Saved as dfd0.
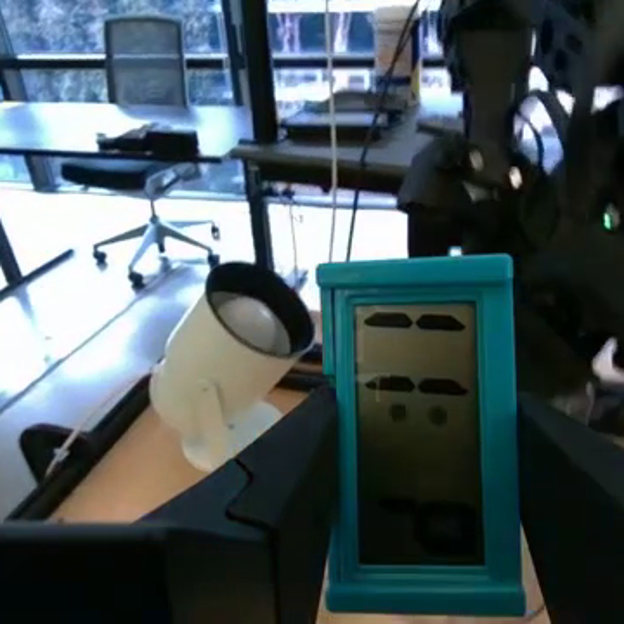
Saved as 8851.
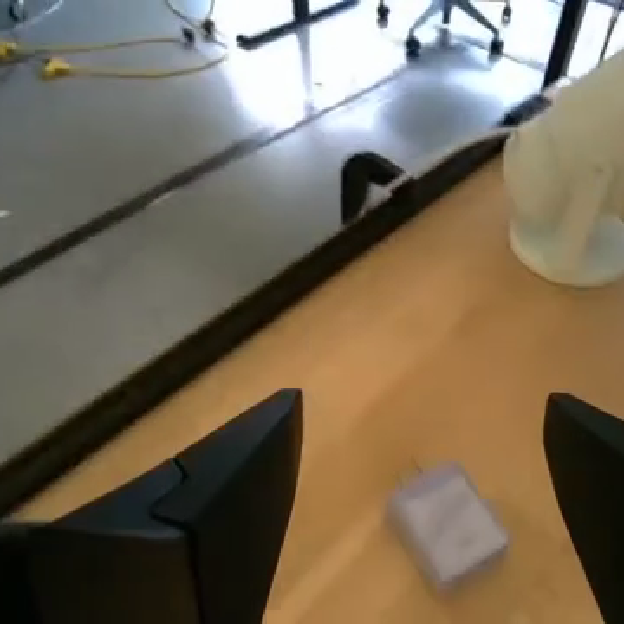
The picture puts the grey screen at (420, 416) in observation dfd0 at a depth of 3.9 inches.
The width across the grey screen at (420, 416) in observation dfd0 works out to 0.8 inches.
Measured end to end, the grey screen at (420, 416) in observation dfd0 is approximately 1.8 inches.
